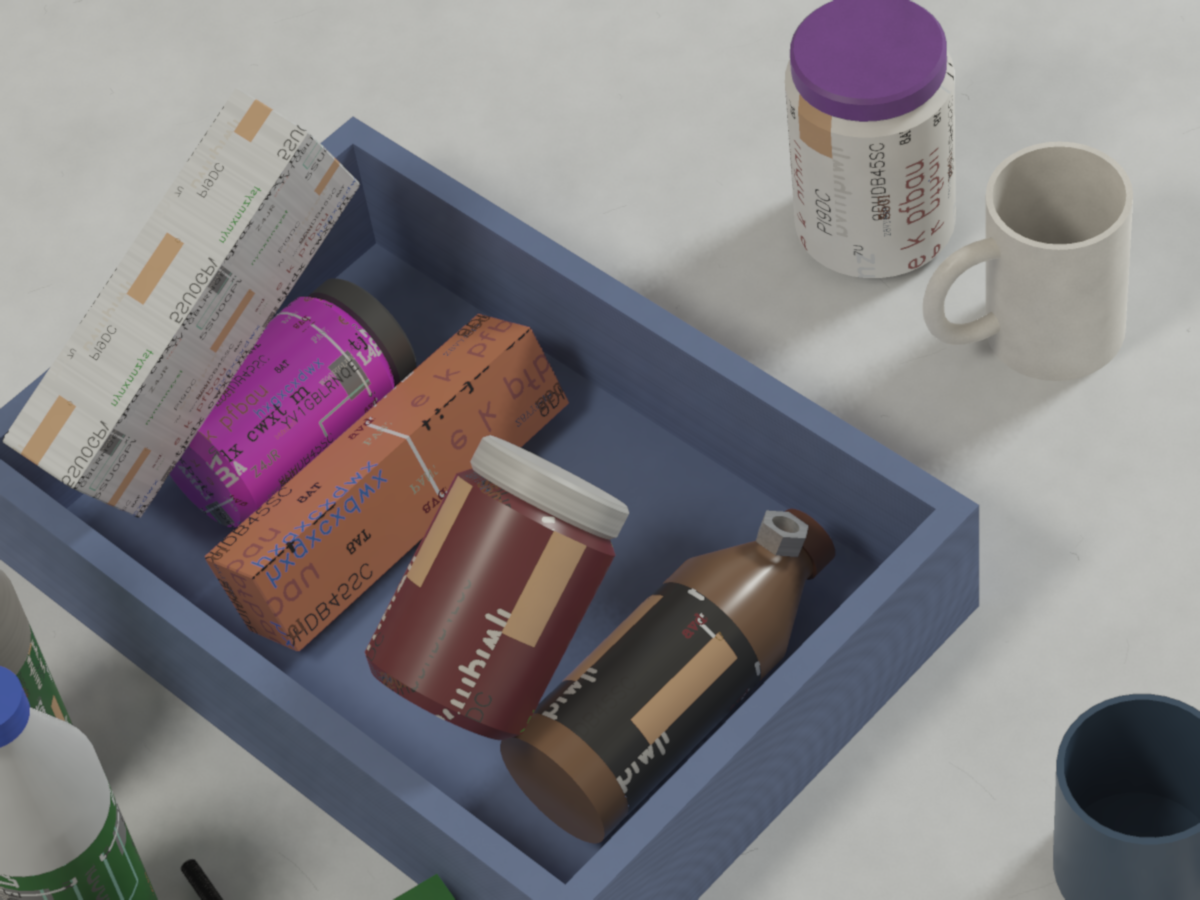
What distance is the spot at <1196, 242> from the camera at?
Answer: 1.48 metres
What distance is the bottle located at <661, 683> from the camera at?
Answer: 1.29 metres
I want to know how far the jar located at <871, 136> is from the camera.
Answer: 1.41 metres
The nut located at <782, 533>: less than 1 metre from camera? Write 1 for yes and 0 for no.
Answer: 0
